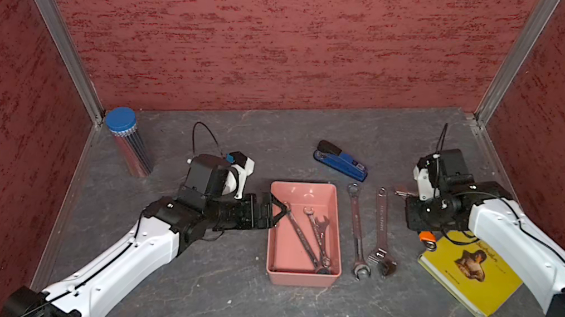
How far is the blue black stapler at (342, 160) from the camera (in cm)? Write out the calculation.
Edges: (316, 148), (368, 173)
Real size ≈ 15.1 cm
Size in the image = √((368 - 316)² + (173 - 148)²) = 58 px
Focal length ≈ 400 px
Distance from the camera = focal length · real size / size in the image = 400 · 15.1 / 58 = 104.1 cm
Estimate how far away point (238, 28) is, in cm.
103.6
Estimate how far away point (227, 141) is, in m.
1.166
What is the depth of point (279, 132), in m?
1.193
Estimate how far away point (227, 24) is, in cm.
103.2
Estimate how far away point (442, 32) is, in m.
1.053
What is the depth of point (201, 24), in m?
1.027
